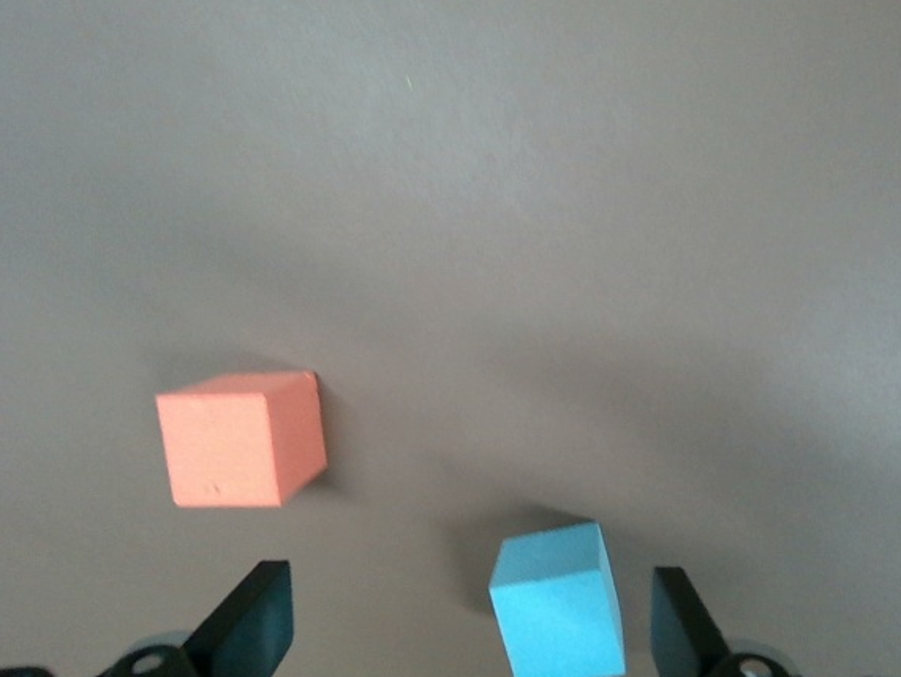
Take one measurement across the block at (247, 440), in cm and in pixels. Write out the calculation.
Physical size ~ 8.2 cm
Edge pixels: (165, 450), (322, 432)
Size in the image = sqrt((322 - 165)**2 + (450 - 432)**2) = 158 px
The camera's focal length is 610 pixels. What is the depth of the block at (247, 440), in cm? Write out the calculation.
Distance from the camera = focal length * physical size / size in the image = 610 * 8.2 / 158 = 31.7 cm
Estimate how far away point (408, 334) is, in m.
0.355
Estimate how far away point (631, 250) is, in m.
0.335
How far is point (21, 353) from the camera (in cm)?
37.9
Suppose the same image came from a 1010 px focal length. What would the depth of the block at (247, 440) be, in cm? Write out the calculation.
Distance from the camera = focal length * physical size / size in the image = 1010 * 8.2 / 158 = 52.4 cm
